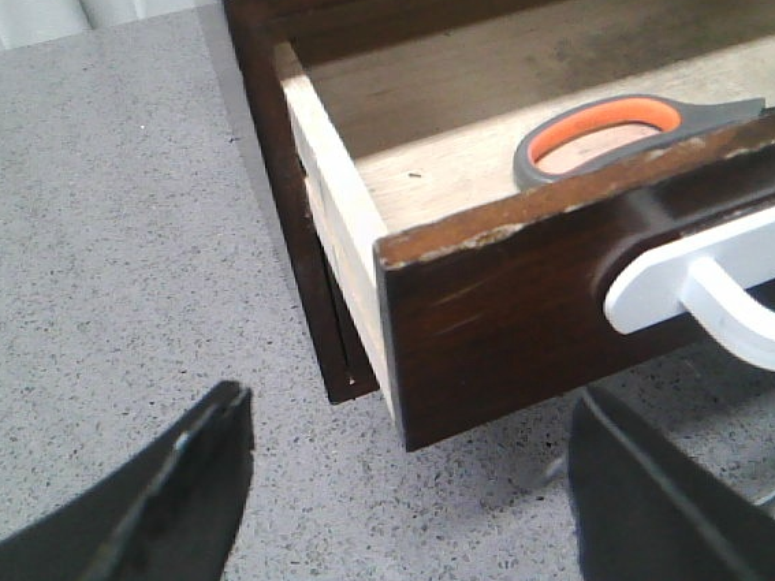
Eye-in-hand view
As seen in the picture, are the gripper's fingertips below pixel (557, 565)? No.
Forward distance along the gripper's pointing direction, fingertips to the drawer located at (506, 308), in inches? Still 1.7 in.
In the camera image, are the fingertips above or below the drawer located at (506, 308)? The fingertips appear below the drawer located at (506, 308) in the camera image.
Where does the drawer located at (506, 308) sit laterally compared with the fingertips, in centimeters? My estimate is 2.3 cm right.
